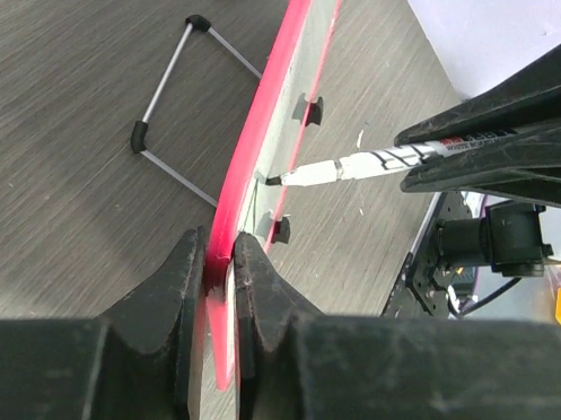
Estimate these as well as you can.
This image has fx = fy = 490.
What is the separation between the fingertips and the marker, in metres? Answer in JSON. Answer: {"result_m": 0.081}
